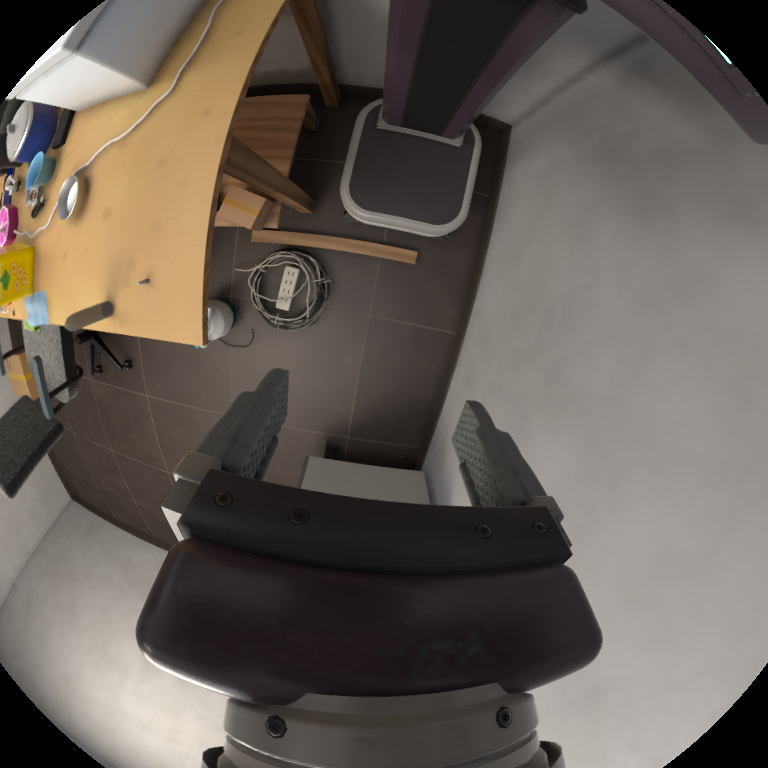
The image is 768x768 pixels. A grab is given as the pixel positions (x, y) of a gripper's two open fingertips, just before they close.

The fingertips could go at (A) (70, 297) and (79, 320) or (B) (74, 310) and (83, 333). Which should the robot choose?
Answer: B

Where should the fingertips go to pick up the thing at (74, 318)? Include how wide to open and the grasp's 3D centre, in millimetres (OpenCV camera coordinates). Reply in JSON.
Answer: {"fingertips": [[78, 302], [83, 337]], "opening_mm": 61, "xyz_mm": [-497, -105, 268]}

